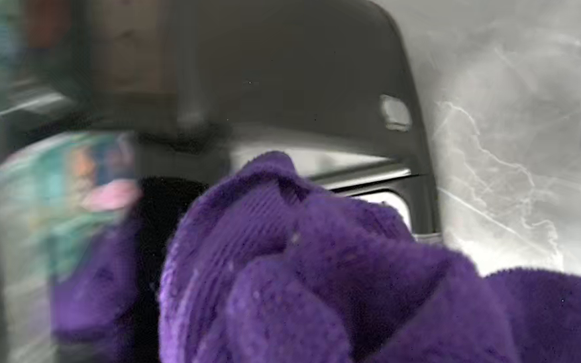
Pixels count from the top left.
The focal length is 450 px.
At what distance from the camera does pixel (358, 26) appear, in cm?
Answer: roughly 25.1cm
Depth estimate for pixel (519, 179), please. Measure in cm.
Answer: roughly 26.3cm
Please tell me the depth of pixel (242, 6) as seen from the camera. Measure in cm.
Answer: roughly 16.7cm
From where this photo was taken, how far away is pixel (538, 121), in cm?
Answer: roughly 25.6cm
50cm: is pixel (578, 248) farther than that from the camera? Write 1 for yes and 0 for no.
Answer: 0
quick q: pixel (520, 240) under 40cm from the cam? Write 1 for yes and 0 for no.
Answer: 1
